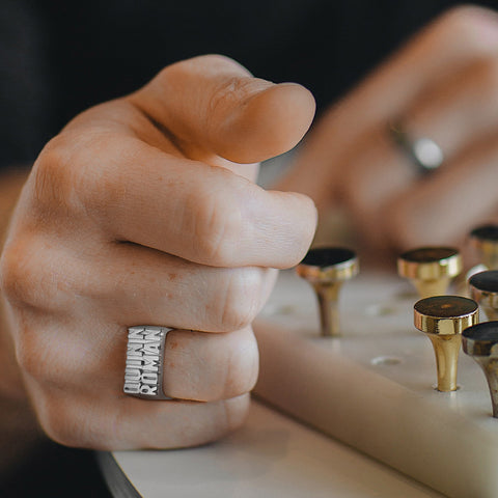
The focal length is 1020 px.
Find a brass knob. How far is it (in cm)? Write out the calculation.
Location: (445, 331)
Edge pixels: (445, 296), (446, 390)
Apparent span = √((446 − 445)² + (390 − 296)²) = 94 px
Physical span ≈ 2.7 cm
Distance = focal length × physical span ÷ apparent span = 1020 × 2.7 ÷ 94 = 29.3 cm
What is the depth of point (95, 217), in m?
0.295
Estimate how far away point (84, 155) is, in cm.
29.7
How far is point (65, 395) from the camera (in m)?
0.322
